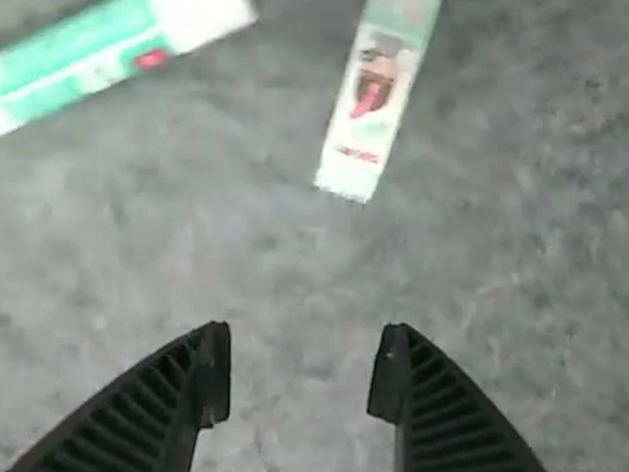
- measured depth of the small green-and-white packet at (x=382, y=73) (millimetres): 169
- the green-and-white glue stick at (x=98, y=42) depth (from camera) (millimetres): 170
- camera depth of the spot at pixel (x=403, y=209) (millimetres): 192
- the spot at pixel (x=10, y=320) to the green-and-white glue stick at (x=98, y=42) straight line (millimetres): 95
- Euclidean the small green-and-white packet at (x=382, y=73)–the spot at pixel (x=403, y=209) (millimetres): 42
- lens-to-spot at pixel (x=526, y=279) distance (millimetres): 196
